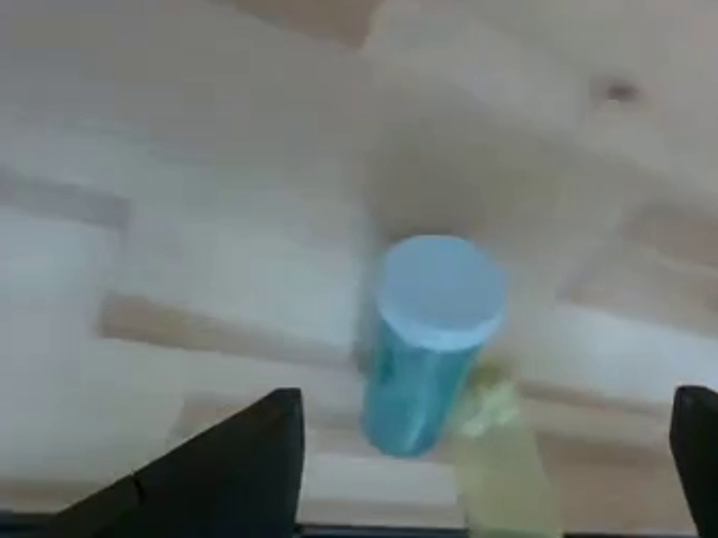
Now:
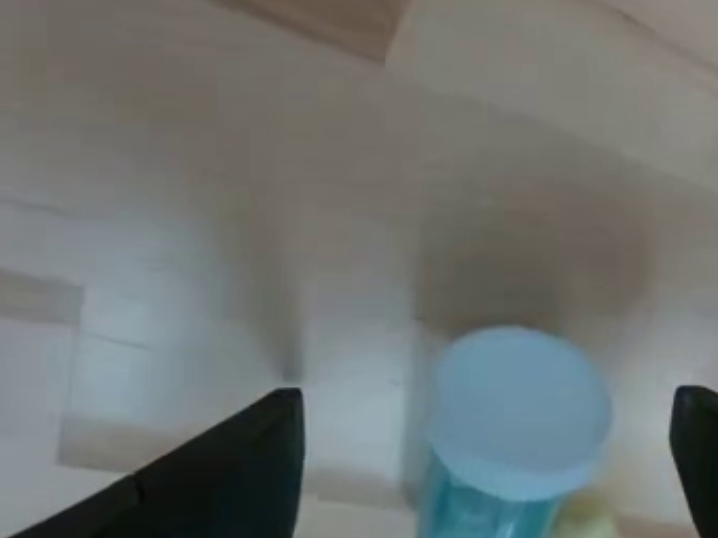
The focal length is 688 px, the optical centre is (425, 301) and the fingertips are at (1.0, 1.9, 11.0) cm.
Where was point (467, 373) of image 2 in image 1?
[403, 266]
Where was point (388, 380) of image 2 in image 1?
[345, 272]
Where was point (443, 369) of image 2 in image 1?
[387, 264]
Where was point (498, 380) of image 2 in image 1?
[425, 270]
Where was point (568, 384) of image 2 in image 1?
[474, 274]
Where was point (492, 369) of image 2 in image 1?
[423, 263]
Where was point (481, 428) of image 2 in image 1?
[413, 301]
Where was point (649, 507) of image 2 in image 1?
[543, 373]
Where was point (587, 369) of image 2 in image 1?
[488, 264]
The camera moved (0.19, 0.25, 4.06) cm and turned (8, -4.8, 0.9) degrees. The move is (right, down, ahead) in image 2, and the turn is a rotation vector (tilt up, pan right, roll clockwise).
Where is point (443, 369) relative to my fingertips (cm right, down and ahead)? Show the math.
Same point in image 1: (387, 264)
Lens distortion: small
Without the rotation = (387, 264) rotated by (-8, 4.8, -0.9) degrees = (445, 360)
Parallax in y = 360 - 369 = -9 px, too small to triangulate
Estimated depth: about 10.1 cm
Right of the camera = (x - centre x) * depth / focal length = (443 - 425) * 10.1 / 688 = 0.3 cm
Down from the camera = (y - centre y) * depth / focal length = (369 - 301) * 10.1 / 688 = 1.0 cm
Offset = (right, down, depth) - fingertips = (0.3, 1.0, 10.1) - (1.0, 1.9, 11.0) = (-0.7, -0.9, -0.9) cm
Would the fingertips close on that exact spot? maybe
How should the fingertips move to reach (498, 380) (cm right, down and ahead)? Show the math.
Same point in image 1: (425, 270)
Lens distortion: small, but the parallax is too slight for a reliable depth
Estimated depth: about 9.9 cm
Right of the camera = (x - centre x) * depth / focal length = (498 - 425) * 9.9 / 688 = 1.1 cm
Down from the camera = (y - centre y) * depth / focal length = (380 - 301) * 9.9 / 688 = 1.1 cm
Offset = (right, down, depth) - fingertips = (1.1, 1.1, 9.9) - (1.0, 1.9, 11.0) = (0.1, -0.8, -1.1) cm
Would the fingertips close on that exact spot? maybe
